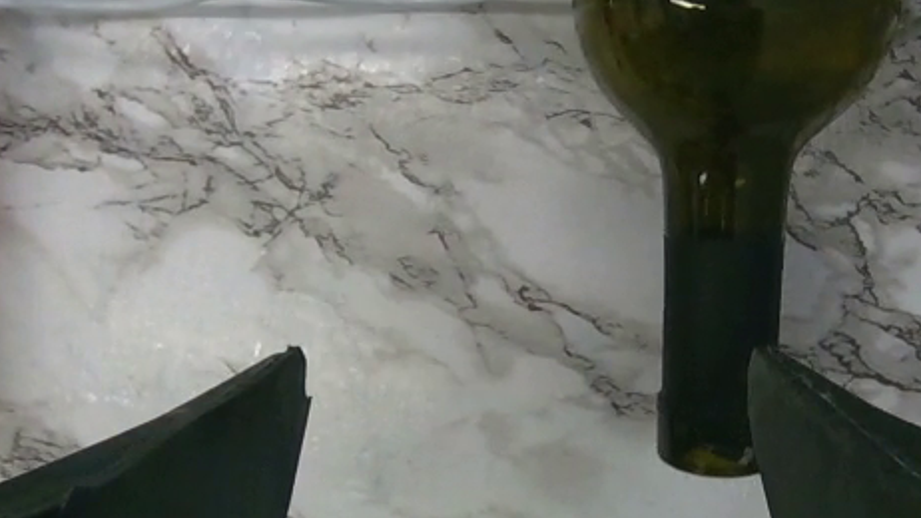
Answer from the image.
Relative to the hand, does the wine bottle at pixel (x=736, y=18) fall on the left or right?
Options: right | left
right
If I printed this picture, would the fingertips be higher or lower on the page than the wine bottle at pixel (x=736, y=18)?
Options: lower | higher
lower
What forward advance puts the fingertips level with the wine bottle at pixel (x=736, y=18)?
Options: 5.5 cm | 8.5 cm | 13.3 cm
5.5 cm
